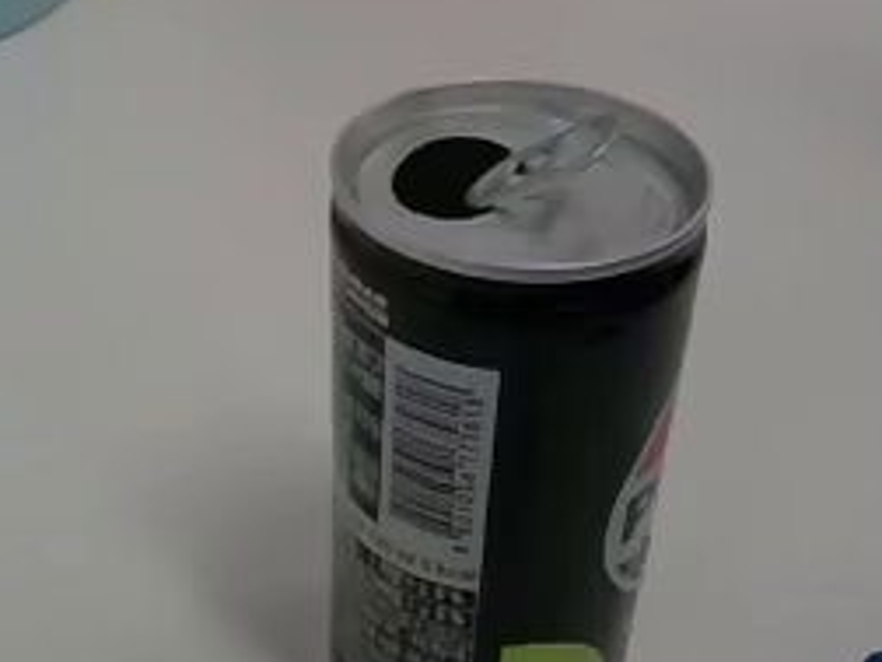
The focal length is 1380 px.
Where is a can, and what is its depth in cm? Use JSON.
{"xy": [509, 323], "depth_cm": 17.5}
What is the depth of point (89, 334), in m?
0.33
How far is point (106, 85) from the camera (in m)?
0.44
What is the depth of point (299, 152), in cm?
40.2
